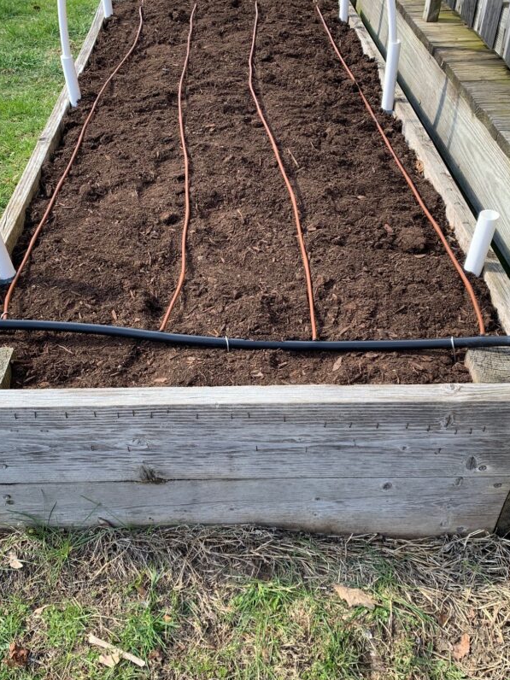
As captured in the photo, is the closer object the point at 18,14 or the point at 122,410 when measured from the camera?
the point at 122,410

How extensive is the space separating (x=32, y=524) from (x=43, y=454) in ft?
1.12

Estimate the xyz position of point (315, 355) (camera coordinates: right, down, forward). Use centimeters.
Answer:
(20, 5, 222)

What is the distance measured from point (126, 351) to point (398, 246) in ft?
3.96

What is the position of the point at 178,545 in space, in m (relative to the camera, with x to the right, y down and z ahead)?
(-0.25, 0.67, 2.16)

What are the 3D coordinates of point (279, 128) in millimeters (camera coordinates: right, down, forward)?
(127, -1087, 3482)

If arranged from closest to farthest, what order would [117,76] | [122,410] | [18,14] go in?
[122,410] < [117,76] < [18,14]

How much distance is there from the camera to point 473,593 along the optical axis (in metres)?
2.07

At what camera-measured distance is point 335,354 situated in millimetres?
2234

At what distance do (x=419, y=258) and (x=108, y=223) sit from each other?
1311 mm

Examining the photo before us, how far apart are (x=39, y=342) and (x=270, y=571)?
3.54 feet

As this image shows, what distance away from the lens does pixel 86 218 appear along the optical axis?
9.57ft

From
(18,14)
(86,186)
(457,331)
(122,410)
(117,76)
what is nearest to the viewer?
(122,410)

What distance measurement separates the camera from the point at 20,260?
8.83 feet

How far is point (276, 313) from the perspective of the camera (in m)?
2.41

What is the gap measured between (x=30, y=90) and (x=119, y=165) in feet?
8.21

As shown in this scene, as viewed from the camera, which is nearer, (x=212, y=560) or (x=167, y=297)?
(x=212, y=560)

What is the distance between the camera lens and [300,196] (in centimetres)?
300

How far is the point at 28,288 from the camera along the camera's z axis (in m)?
2.52

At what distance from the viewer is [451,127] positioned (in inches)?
131

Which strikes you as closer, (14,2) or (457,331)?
(457,331)

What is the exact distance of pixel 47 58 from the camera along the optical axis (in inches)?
223

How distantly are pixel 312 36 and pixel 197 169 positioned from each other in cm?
187
